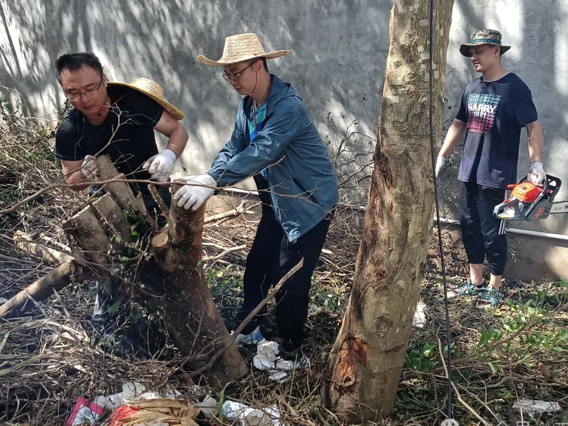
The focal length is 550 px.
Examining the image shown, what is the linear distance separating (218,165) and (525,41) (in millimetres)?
2711

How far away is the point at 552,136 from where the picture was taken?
4.07m

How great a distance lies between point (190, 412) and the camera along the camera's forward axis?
2419 mm

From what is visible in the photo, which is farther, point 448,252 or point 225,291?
point 448,252

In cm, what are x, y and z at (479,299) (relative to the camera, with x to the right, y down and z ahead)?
(146, 65, 406)

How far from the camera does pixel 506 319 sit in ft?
12.3

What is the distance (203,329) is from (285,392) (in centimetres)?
53

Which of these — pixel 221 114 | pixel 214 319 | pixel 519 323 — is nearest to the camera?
pixel 214 319

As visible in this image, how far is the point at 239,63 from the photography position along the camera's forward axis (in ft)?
9.11

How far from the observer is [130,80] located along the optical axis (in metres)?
6.29

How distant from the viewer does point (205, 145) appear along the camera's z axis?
5903 millimetres

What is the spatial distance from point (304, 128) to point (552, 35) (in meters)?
2.31

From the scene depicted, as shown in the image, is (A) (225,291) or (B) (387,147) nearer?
(B) (387,147)

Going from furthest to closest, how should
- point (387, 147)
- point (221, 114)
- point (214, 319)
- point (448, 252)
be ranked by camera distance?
1. point (221, 114)
2. point (448, 252)
3. point (214, 319)
4. point (387, 147)

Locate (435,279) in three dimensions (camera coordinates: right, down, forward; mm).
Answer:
(1250, 547, 4467)

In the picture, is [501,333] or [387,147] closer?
[387,147]

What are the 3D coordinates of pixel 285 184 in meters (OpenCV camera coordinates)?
(0.01, -0.15, 2.95)

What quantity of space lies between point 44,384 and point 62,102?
5.30 metres

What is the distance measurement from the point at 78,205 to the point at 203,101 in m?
2.75

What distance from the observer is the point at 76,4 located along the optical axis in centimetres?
653

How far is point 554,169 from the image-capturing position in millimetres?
4108

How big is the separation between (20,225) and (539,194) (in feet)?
14.1

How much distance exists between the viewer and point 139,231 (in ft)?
8.55
